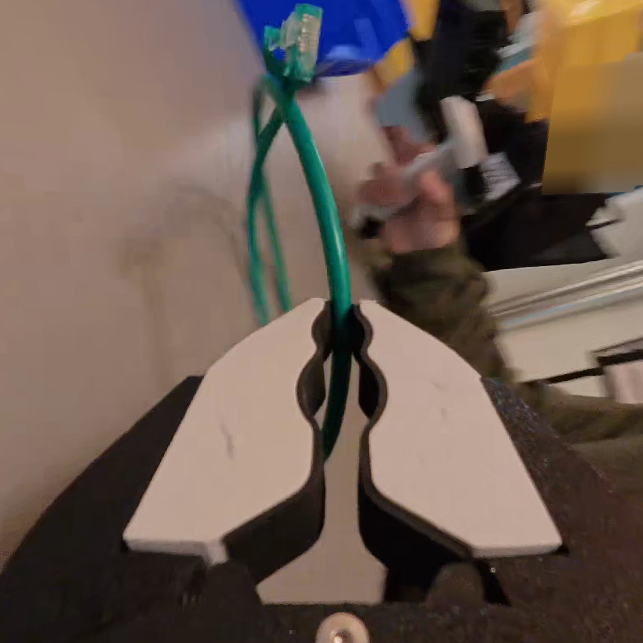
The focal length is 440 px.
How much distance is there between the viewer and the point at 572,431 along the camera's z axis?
0.487 m

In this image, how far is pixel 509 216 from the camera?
1199 mm

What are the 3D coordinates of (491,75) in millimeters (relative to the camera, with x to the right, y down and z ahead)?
(116, -163, 296)

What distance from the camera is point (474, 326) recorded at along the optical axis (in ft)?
1.513

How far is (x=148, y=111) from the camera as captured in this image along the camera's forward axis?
0.803 feet

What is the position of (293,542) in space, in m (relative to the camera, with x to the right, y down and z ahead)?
(-0.004, 0.036, 0.070)

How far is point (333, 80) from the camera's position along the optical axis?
53.3 centimetres

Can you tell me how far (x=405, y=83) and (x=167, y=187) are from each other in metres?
0.220

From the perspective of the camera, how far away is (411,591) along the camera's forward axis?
0.326m

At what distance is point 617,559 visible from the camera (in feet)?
0.188

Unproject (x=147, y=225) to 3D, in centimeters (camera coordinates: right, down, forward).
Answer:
(-8.2, -4.5, 22.0)

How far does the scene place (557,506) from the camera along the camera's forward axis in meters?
0.065

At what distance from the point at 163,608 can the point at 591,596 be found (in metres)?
0.055

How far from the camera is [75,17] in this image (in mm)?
220
